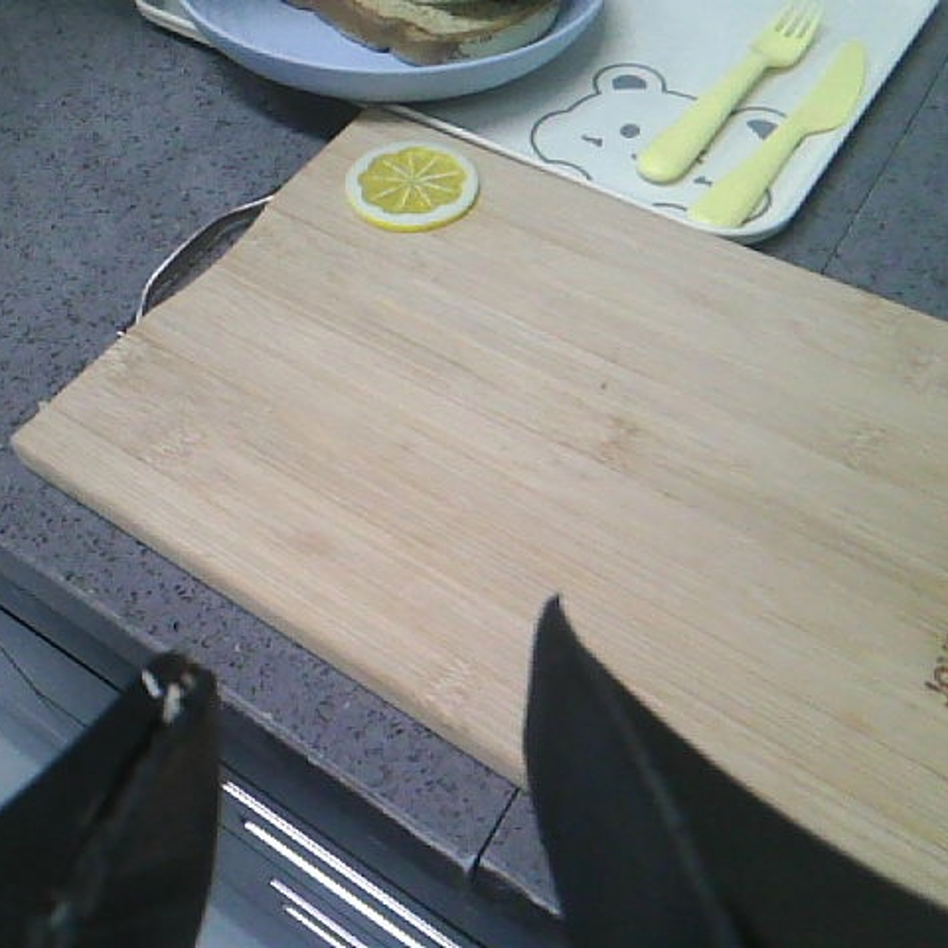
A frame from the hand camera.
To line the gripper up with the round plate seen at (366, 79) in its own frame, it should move 0.1 in to the right and 2.9 in up.
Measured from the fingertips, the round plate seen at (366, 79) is 15.3 in away.
